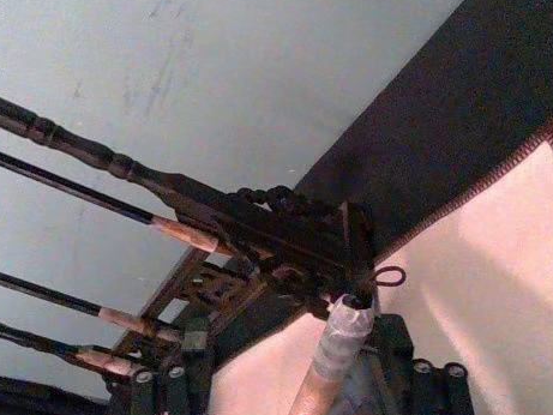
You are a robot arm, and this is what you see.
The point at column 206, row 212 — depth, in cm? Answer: Approximately 25.2 cm
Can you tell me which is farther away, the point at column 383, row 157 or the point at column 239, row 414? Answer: The point at column 239, row 414
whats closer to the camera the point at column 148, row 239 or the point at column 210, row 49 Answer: The point at column 210, row 49
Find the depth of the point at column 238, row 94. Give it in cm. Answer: Approximately 39.9 cm
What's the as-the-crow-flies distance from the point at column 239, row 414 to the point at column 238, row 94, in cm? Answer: Approximately 26.6 cm
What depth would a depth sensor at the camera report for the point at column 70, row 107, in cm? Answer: Approximately 42.1 cm
